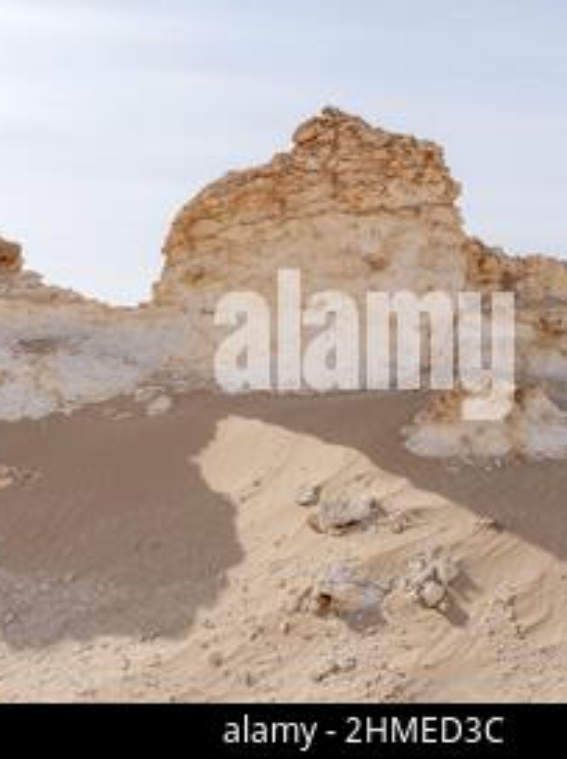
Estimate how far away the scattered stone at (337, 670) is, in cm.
702.7
